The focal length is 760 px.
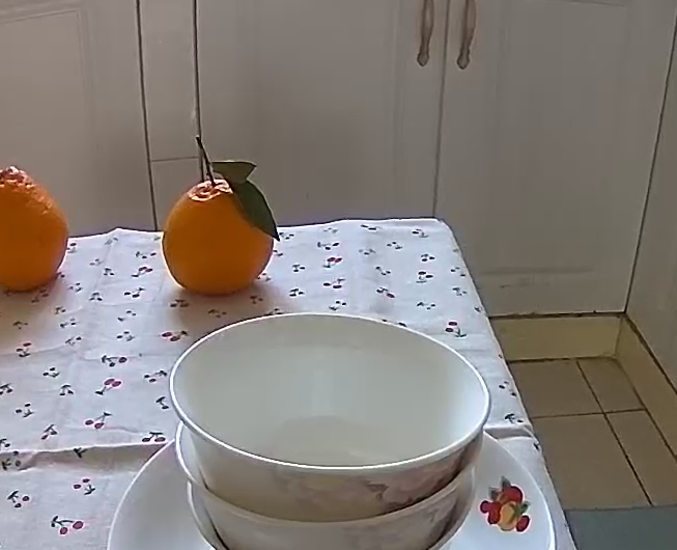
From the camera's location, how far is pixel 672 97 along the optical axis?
118.8 cm

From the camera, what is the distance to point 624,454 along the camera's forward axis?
1.200m

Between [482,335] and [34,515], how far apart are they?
31.0cm

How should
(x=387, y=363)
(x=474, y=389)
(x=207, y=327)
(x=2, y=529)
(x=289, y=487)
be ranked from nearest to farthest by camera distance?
(x=289, y=487)
(x=474, y=389)
(x=387, y=363)
(x=2, y=529)
(x=207, y=327)

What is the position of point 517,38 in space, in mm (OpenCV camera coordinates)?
(268, -379, 1162)

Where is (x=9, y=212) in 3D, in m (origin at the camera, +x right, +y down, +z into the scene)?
(-0.251, -0.055, 0.553)

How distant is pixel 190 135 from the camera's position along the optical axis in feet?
4.000

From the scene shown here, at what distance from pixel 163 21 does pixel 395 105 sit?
1.280 ft

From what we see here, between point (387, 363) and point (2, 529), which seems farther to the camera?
point (2, 529)

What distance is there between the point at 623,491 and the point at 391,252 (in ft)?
2.392

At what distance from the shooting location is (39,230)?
1.860 ft

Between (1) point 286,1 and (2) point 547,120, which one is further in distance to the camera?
(2) point 547,120

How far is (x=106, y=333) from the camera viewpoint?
52.8cm

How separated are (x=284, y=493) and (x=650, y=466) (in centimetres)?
110.5

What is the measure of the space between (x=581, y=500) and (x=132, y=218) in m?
0.862

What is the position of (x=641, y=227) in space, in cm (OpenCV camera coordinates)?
(53.8, -9.6, 132.1)

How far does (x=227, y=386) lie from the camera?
0.289 m

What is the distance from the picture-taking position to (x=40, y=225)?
56.7 cm

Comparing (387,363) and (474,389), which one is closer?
(474,389)

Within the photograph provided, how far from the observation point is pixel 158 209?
1.271m

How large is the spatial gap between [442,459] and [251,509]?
6.2cm

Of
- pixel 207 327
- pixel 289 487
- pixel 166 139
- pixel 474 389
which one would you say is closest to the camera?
pixel 289 487

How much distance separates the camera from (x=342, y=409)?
0.994 feet
